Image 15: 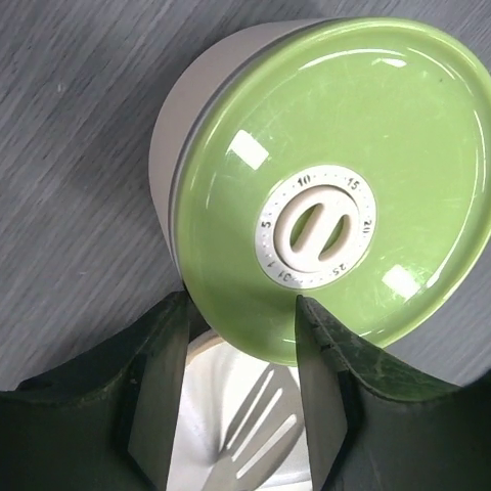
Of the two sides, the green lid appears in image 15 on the right.
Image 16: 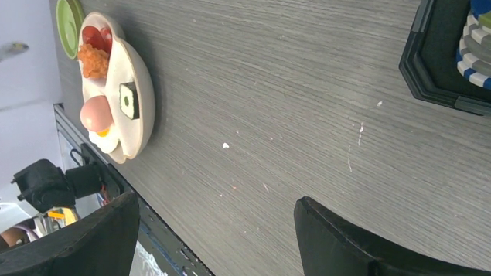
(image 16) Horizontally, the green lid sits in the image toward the left.
